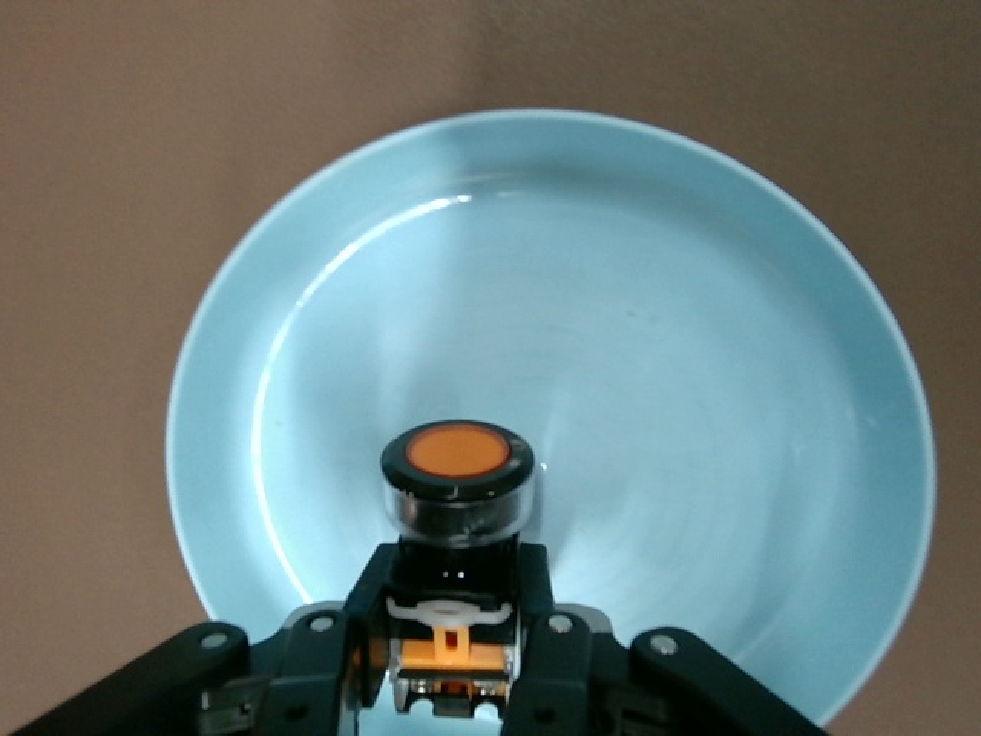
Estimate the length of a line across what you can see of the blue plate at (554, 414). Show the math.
Real span ~ 17.3 cm
Opposite edges: (185, 341), (933, 453)
Span in pixels = sqrt((933 - 185)**2 + (453 - 341)**2) = 756 px
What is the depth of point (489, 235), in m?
0.144
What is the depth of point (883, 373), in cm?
13.0
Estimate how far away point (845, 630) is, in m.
0.146
